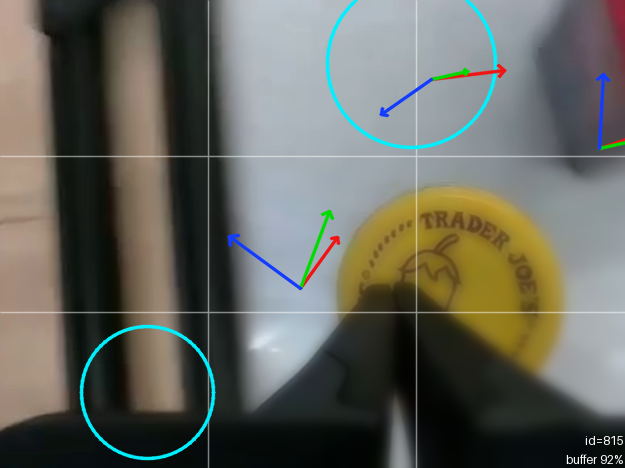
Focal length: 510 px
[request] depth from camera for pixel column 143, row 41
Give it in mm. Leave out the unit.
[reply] 221
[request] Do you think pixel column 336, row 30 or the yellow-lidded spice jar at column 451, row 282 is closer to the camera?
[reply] yellow-lidded spice jar at column 451, row 282
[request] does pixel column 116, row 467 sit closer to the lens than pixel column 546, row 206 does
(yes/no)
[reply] Yes
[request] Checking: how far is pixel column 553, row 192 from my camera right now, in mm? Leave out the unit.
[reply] 194
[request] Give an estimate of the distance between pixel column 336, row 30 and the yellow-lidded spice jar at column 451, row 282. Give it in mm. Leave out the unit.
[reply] 142
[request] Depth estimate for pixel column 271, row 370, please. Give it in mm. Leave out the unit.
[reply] 224
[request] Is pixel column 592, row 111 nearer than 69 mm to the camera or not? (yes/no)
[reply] No
